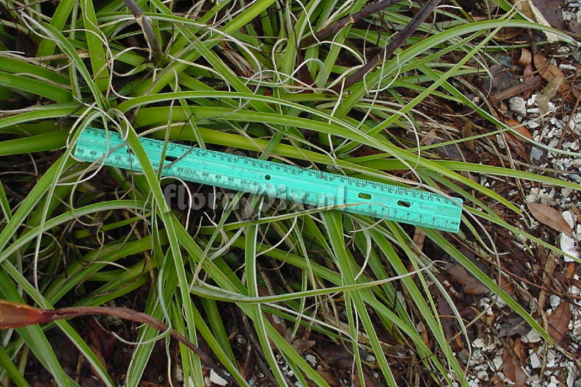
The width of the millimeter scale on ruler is 0.025 m.
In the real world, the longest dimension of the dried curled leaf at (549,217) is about 0.048 m.
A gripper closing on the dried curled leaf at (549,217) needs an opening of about 0.017 m.
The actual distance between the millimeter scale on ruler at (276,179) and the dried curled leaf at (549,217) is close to 0.265 m.
